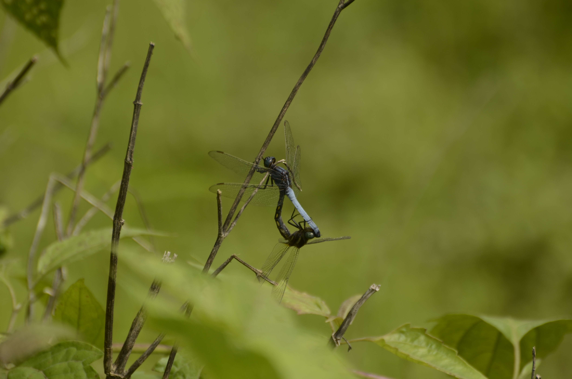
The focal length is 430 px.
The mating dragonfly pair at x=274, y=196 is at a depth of 0.21m.
